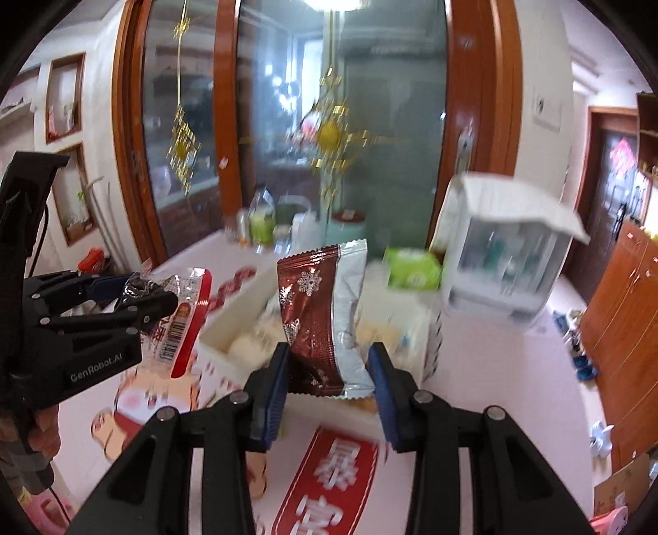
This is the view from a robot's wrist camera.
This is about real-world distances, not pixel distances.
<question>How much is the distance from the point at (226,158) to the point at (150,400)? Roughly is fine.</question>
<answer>Roughly 71 centimetres.</answer>
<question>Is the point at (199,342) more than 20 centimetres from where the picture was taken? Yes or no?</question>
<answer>Yes.</answer>
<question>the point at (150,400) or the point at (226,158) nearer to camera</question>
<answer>The point at (150,400).</answer>
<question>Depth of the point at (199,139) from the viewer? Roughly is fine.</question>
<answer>Roughly 74 centimetres.</answer>
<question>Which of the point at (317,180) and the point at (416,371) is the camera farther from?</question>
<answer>The point at (317,180).</answer>
